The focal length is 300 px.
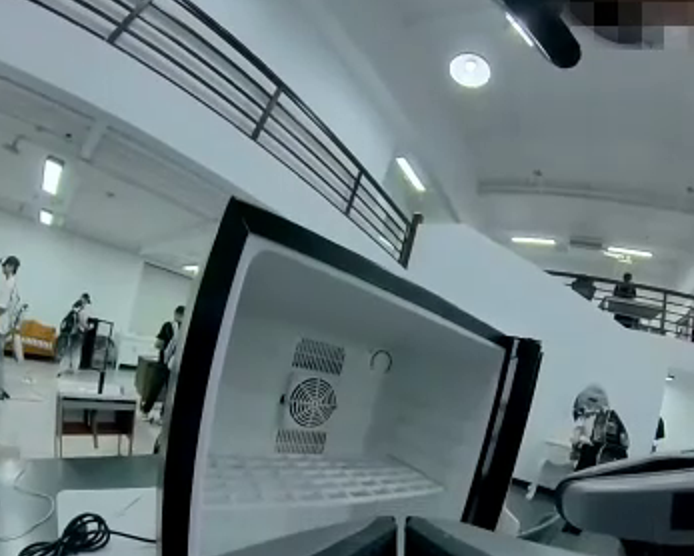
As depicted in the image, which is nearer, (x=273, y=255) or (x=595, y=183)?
(x=273, y=255)

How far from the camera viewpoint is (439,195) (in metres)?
5.289

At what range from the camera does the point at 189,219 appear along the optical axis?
149.60 inches

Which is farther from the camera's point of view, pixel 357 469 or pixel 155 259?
pixel 155 259

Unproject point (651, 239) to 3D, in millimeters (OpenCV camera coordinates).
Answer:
(5496, -1162, 4120)

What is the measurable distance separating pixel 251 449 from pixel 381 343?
0.283 metres

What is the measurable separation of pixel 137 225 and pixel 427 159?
4.300 metres

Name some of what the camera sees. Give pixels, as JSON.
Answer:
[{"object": "coiled black cable", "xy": [65, 551]}]

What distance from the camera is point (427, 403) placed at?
1.549 feet

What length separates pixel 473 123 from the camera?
441.5 centimetres

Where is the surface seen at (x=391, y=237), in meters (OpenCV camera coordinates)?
(0.645, -0.626, 4.610)

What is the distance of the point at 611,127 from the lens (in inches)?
128.25

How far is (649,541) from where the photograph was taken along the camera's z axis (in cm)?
5.9

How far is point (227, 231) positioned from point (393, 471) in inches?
16.74

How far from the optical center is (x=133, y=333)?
13.781 feet

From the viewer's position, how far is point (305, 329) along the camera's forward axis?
470 mm

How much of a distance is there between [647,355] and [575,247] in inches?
121.23
